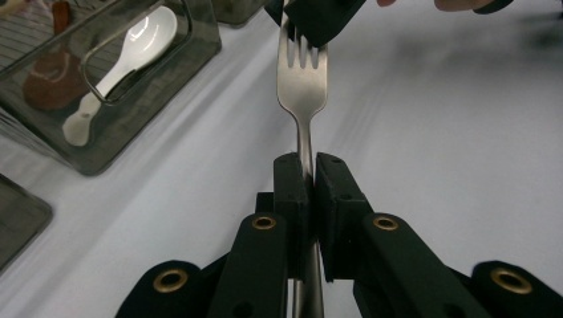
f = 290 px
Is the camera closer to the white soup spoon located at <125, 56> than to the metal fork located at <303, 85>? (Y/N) N
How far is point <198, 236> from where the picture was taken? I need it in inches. Depth: 6.0 in.
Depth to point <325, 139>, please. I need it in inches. Somewhere near 7.4 in.
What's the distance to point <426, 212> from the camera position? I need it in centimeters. Around 15.6 cm.
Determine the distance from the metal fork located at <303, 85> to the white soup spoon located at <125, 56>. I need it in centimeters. They're about 12.7 cm apart.
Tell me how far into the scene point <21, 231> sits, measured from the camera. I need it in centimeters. 14.8 cm, roughly.
